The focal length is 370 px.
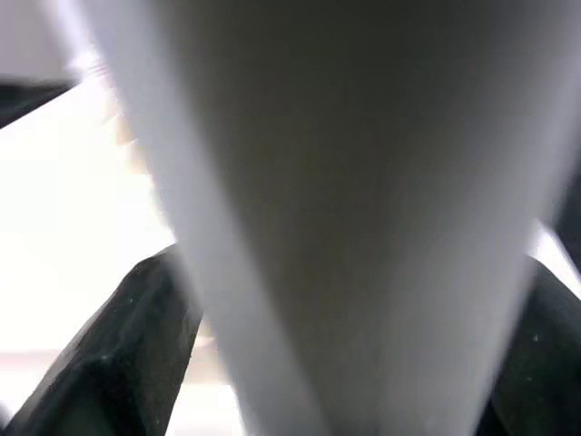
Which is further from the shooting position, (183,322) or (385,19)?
(183,322)

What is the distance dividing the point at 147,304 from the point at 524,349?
0.066m

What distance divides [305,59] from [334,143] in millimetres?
10

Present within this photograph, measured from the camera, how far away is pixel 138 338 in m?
0.060

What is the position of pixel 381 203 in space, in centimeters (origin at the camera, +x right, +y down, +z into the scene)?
(1.1, -0.1, 4.6)

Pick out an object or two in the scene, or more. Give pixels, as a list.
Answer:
- leg [345, 227]

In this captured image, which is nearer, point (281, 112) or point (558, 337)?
point (281, 112)

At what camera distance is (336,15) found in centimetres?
3.5

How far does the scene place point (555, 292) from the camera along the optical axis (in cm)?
6.5

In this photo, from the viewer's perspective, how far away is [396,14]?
36mm

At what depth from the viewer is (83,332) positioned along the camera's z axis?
0.066 metres

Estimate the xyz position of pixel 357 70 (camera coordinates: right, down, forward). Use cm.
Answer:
(0.7, -1.4, 3.7)

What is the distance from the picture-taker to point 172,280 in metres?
0.071

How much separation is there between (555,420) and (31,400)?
0.079m

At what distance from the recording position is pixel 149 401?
0.201ft

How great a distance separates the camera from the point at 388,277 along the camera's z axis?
5.1 centimetres
